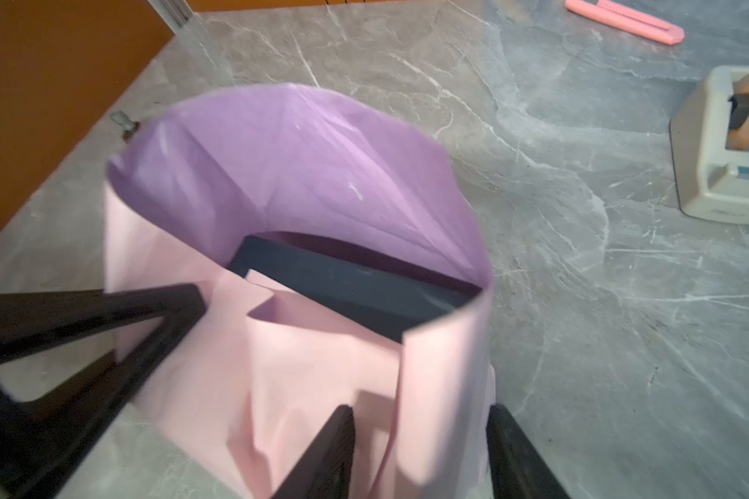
**Question:** Along the line the hand is pointing, how far ahead of the fingertips does the paper located at column 286, row 174 lie?
**Answer:** Projected onto the approach axis, the distance from the fingertips to the paper located at column 286, row 174 comes to 7.7 centimeters.

**Question:** In order to align with the paper located at column 286, row 174, should the arm translate left or right?
**Answer:** Relative to the gripper, the paper located at column 286, row 174 is on the left.

**Question:** wrist view, fingers at the paper located at column 286, row 174, up or down?
**Answer:** To point straight at the paper located at column 286, row 174, the robot's hand shifts in its camera picture up.

